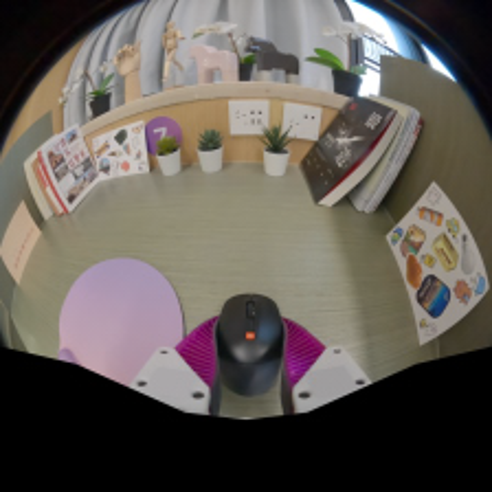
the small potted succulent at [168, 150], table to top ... 0.089 metres
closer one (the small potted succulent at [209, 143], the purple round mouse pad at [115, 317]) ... The purple round mouse pad
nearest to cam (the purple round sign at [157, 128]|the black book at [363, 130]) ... The black book
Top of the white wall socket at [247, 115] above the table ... 0.155 metres
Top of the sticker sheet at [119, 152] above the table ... 0.132 metres
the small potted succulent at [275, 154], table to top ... 0.098 metres
